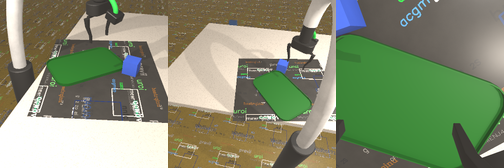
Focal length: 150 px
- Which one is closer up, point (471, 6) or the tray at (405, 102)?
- Point (471, 6).
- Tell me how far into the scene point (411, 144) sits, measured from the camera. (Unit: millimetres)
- 271 mm.
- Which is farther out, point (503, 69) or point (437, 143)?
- Point (437, 143).
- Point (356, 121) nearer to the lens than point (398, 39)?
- No.
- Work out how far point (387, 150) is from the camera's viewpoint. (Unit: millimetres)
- 275 mm.
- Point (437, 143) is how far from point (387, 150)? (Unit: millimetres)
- 93 mm.
